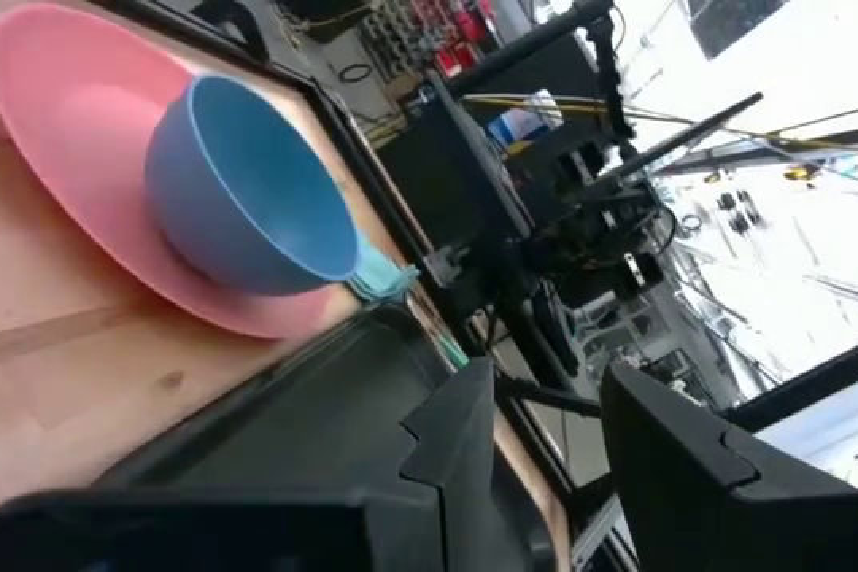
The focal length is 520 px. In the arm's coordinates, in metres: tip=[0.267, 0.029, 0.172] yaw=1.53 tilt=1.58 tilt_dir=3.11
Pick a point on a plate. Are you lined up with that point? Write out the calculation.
Plate: at (85, 145)
Where the gripper would land, going straight down: below the picture
Gap right in the picture ≈ -0.157 m
Gap up in the picture ≈ 0.187 m
Picture right, in the arm's axes = (cos(yaw), sin(yaw)) = (cos(1.53), sin(1.53)) = (0.041, 0.999)
Picture up, in the arm's axes = (-sin(yaw), cos(yaw)) = (-0.999, 0.041)
Move = gap right × picture right + gap up × picture up = -0.157 × (0.041, 0.999) + 0.187 × (-0.999, 0.041) = (-0.193, -0.149) m
New position = tip + move = (0.267, 0.029) + (-0.193, -0.149) = (0.074, -0.120) m
Length of the move = √((-0.193)² + (-0.149)²) = 0.244 m
Lined up (within 0.02 m)? 0.244 ≥ 0.02, so no
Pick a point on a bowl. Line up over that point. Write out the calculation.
Bowl: at (251, 191)
Where the gripper would land, going straight down: below the picture
Gap right in the picture ≈ -0.104 m
Gap up in the picture ≈ 0.294 m
Picture right, in the arm's axes = (cos(yaw), sin(yaw)) = (cos(1.53), sin(1.53)) = (0.041, 0.999)
Picture up, in the arm's axes = (-sin(yaw), cos(yaw)) = (-0.999, 0.041)
Move = gap right × picture right + gap up × picture up = -0.104 × (0.041, 0.999) + 0.294 × (-0.999, 0.041) = (-0.298, -0.092) m
New position = tip + move = (0.267, 0.029) + (-0.298, -0.092) = (-0.031, -0.063) m
Length of the move = √((-0.298)² + (-0.092)²) = 0.312 m
Lined up before moving (within 0.02 m)? 0.312 ≥ 0.02, so no
